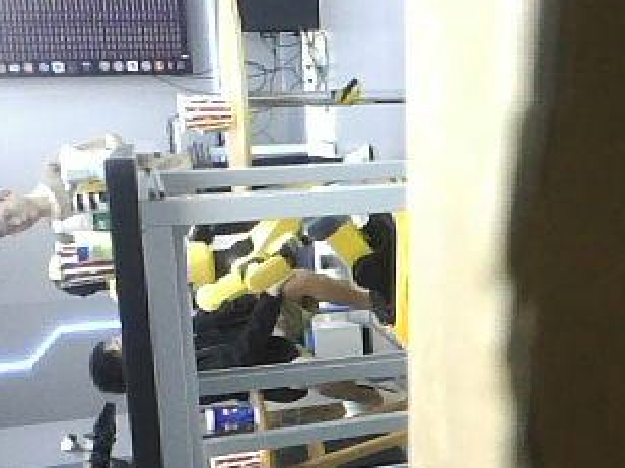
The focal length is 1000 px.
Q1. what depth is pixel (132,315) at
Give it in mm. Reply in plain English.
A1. Pixel (132,315) is at a depth of 1764 millimeters.

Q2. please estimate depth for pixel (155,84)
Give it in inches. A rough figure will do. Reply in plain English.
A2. The distance from the camera to pixel (155,84) is 228 inches.

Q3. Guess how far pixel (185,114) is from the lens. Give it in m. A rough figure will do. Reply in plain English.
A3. Pixel (185,114) has a depth from the camera of 3.48 meters.

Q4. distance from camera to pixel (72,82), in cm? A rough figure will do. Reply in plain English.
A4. Relative to the camera, pixel (72,82) sits at a depth of 571 centimeters.

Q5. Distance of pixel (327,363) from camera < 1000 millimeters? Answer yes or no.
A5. no

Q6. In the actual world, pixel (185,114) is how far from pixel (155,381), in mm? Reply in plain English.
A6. The real-world distance between pixel (185,114) and pixel (155,381) is approximately 1818 millimeters.

